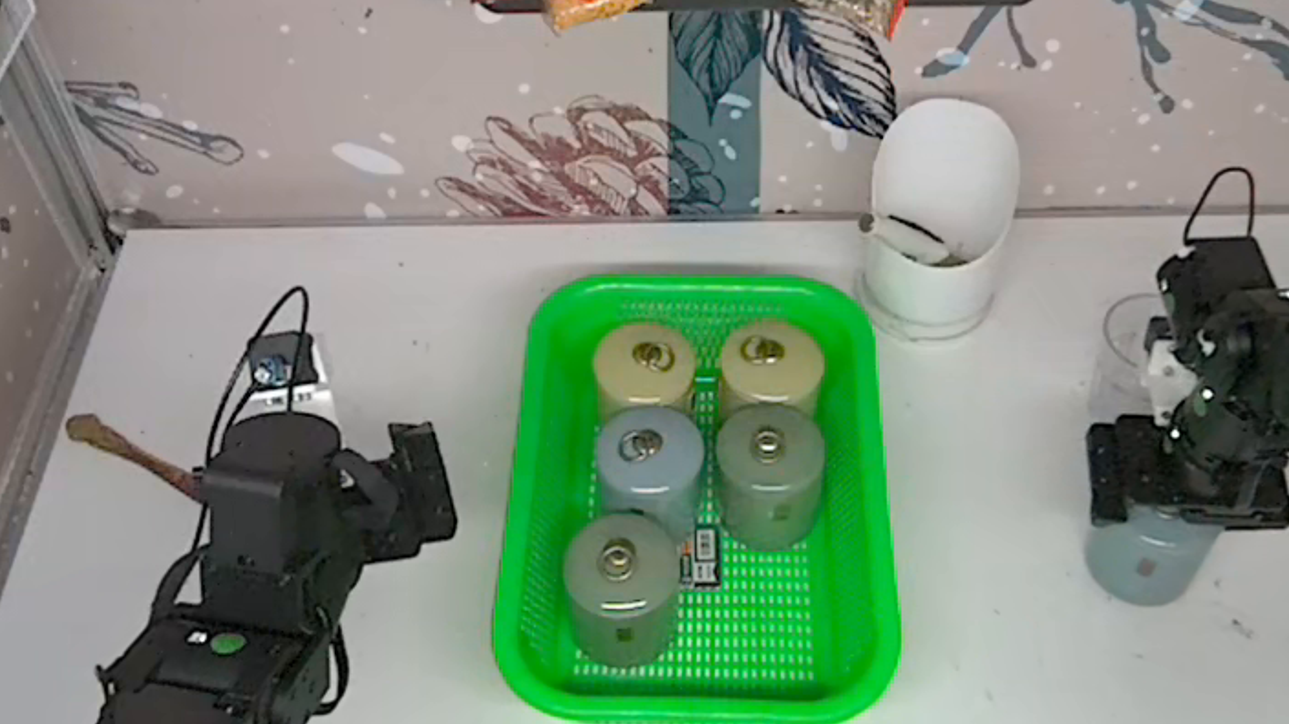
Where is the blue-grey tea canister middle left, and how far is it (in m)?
(648, 459), 0.950 m
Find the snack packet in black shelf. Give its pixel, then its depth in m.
(878, 6), 0.911 m
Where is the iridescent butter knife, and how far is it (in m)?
(79, 426), 1.094 m
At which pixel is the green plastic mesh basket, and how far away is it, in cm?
(564, 331), 103.6 cm
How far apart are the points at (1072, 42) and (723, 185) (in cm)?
33.6
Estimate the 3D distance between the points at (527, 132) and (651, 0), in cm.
32.4
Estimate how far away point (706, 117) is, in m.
1.210
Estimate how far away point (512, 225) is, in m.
1.239
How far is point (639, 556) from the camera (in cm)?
89.6
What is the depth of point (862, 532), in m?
0.911
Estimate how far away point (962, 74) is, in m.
1.177
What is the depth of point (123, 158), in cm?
121.7
